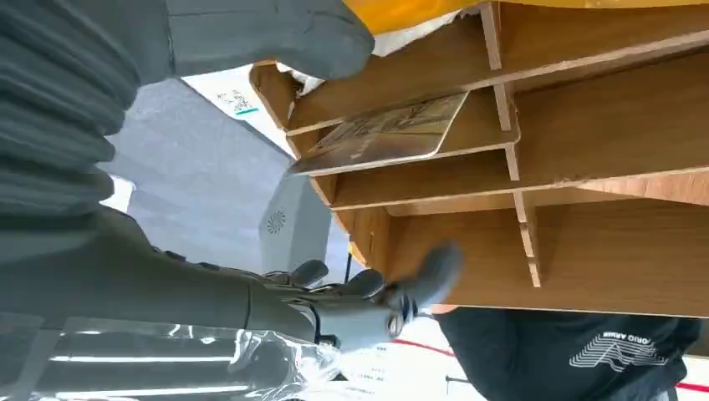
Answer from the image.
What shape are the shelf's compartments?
They are roughly rectangular.
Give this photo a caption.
A dark robot hand reaches near a wooden shelf unit holding a thin, flat item.
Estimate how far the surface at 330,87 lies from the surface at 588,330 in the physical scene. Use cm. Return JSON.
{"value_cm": 62.7}
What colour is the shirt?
Black
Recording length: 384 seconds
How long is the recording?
384 seconds
